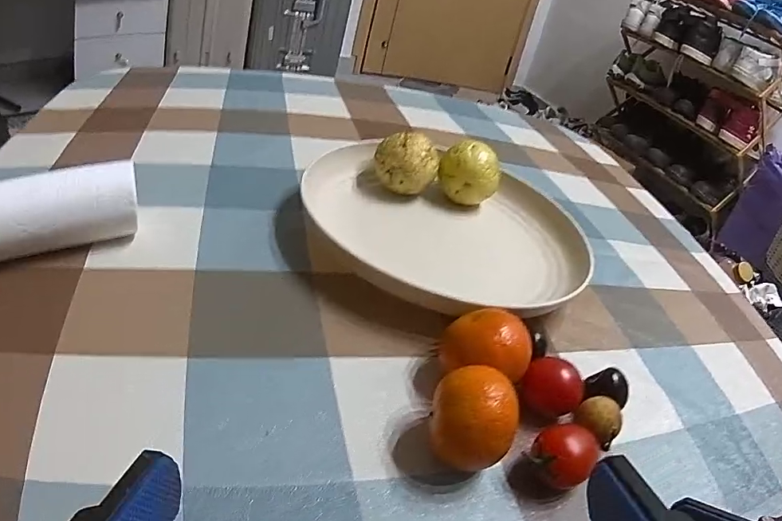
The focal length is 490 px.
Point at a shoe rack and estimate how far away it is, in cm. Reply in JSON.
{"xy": [775, 99], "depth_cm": 112.1}
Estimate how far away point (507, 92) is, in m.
2.29
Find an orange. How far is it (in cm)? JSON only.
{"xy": [473, 405], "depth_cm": 17.6}
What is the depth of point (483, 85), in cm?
252.5
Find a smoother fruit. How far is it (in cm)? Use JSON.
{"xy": [566, 452], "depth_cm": 18.5}
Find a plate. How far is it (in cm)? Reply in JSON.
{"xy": [517, 254], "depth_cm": 33.3}
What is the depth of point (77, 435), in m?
0.16
